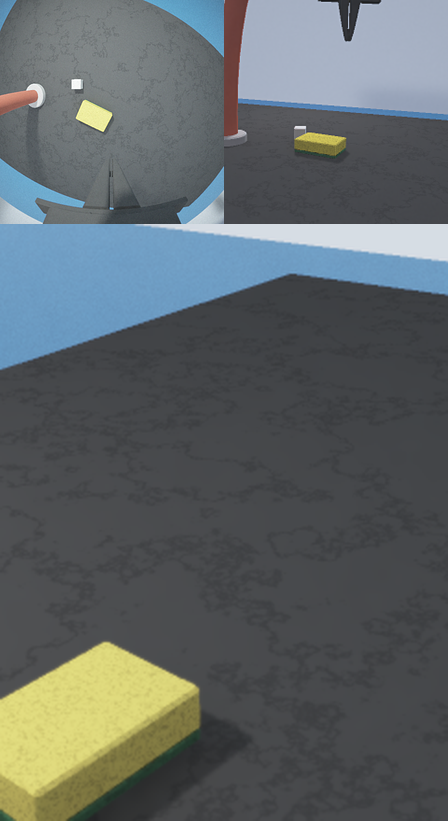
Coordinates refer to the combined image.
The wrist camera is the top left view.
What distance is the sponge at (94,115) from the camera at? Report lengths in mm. 356 mm
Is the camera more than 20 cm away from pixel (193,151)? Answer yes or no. yes
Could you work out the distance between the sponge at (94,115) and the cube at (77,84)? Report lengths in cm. 11.3 cm
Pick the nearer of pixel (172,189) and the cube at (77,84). the cube at (77,84)
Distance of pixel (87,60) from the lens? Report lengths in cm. 34.4 cm
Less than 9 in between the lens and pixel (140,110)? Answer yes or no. no
